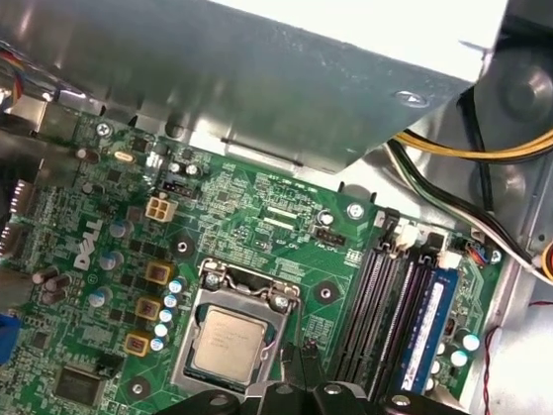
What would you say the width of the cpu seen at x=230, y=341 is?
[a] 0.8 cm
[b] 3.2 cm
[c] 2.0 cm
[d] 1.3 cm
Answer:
b
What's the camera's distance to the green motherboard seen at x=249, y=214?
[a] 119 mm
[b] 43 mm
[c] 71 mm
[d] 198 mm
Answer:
d
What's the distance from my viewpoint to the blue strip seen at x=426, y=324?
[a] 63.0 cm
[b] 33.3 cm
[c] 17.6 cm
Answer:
c
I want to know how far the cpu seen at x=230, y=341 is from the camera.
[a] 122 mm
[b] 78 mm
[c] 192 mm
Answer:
c
